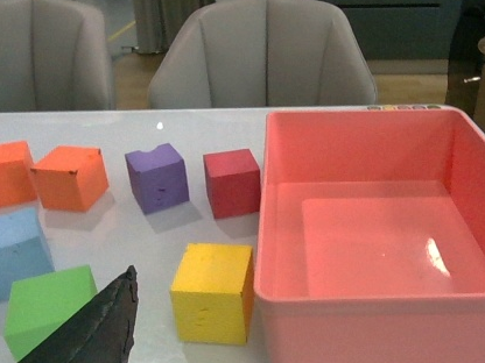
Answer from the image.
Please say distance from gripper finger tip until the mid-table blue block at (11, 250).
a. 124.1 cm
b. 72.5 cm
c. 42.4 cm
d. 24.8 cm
c
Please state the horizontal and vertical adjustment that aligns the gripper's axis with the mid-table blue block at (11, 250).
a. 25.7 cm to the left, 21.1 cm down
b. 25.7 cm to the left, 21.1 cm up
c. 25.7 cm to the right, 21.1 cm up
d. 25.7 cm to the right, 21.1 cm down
a
